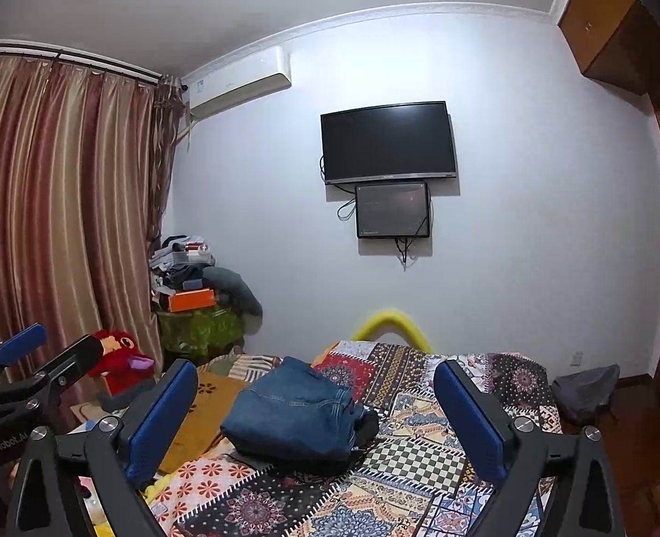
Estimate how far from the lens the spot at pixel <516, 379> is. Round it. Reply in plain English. The spot at pixel <516, 379> sits about 0.7 m away.
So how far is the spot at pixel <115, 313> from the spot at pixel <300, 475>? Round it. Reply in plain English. I'd say 1.5 m.
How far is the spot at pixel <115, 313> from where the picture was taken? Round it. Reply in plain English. Around 1.4 m.
